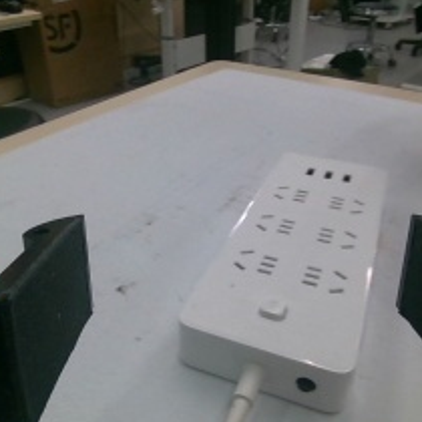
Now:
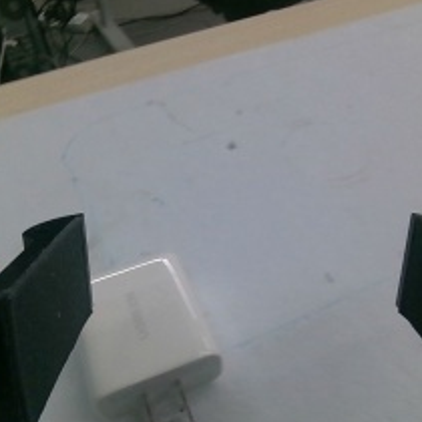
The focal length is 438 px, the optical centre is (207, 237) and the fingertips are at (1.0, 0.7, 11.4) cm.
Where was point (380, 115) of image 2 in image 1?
[65, 187]
